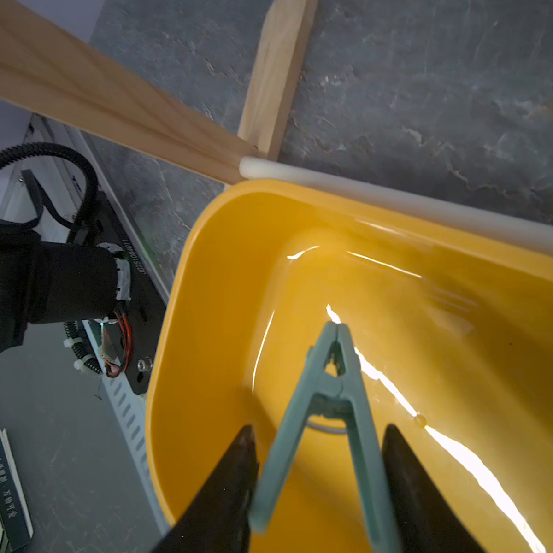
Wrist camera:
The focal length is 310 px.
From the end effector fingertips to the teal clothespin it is 0.019 meters.
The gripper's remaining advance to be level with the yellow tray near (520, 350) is 0.044 meters.
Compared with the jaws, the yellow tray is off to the right.
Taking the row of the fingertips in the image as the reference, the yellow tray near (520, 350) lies above it.
